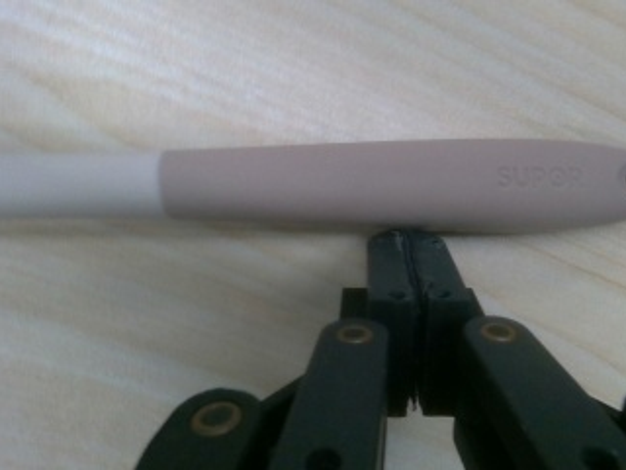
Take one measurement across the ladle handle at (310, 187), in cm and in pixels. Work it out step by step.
Physical span ≈ 2.0 cm
Edge pixels: (310, 145), (310, 228)
Span in the image = 228 − 145 = 83 px
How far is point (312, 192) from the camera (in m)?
0.102
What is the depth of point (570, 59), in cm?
12.6
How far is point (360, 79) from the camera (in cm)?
11.5
